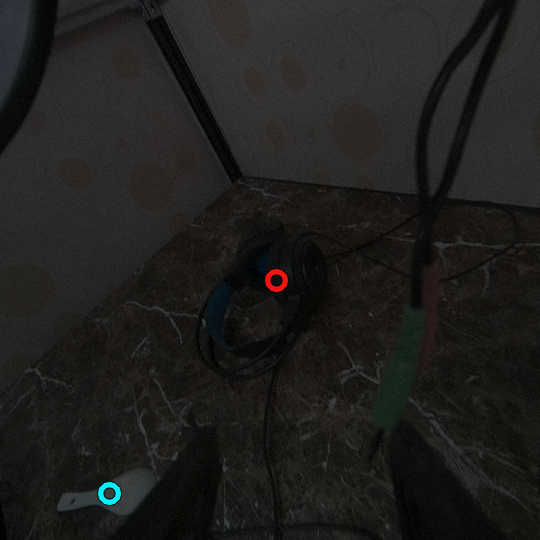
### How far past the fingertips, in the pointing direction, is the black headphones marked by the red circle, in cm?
roughly 28.8 cm

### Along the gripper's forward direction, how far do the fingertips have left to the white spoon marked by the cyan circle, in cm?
roughly 14.2 cm

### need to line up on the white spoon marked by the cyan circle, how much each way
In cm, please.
left by 22.4 cm, down by 28.8 cm

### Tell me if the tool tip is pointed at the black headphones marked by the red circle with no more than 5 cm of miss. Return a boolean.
false

